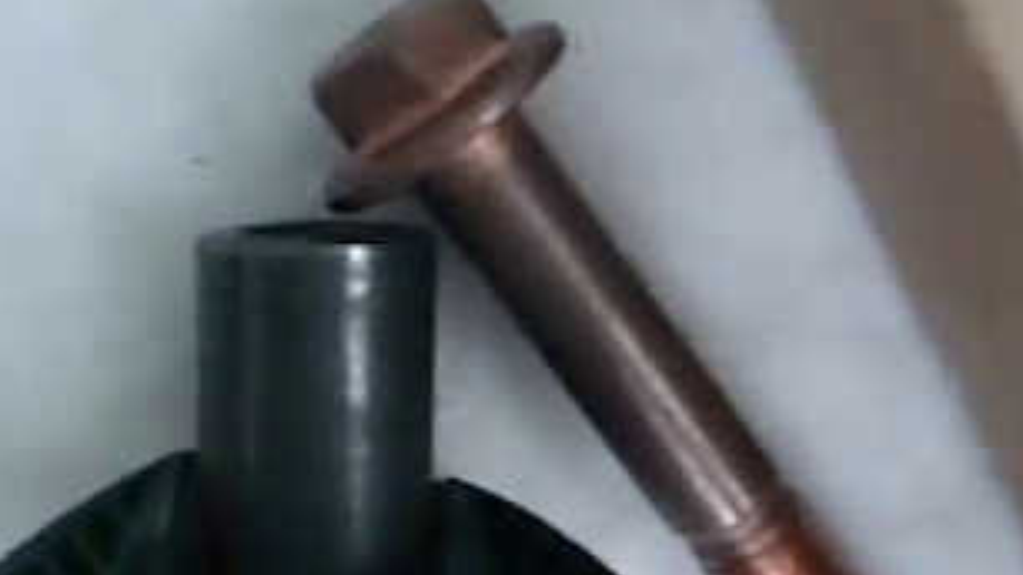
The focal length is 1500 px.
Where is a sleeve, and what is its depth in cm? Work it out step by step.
Location: (315, 389)
Edge pixels: (198, 461), (432, 461)
Span in pixels = 432 - 198 = 234 px
Actual span ≈ 1.7 cm
Depth = focal length × actual span / span in pixels = 1500 × 1.7 / 234 = 10.9 cm
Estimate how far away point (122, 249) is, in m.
0.12
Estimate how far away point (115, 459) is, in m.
0.12
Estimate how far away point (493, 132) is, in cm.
10.3
